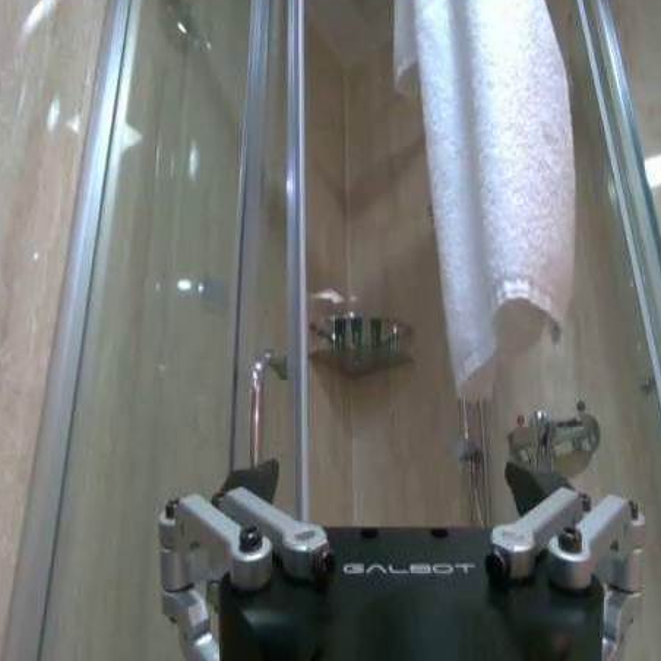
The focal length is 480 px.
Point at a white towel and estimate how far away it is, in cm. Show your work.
Location: (473, 18)
Edge pixels: (430, 180), (572, 152)
Span in pixels = √((572 − 430)² + (180 − 152)²) = 145 px
Physical span ≈ 14.6 cm
Distance from the camera = focal length × physical span ÷ span in pixels = 480 × 14.6 ÷ 145 = 48.3 cm
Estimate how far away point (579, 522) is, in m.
0.139
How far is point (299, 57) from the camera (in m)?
0.674
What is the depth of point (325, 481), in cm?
126.0
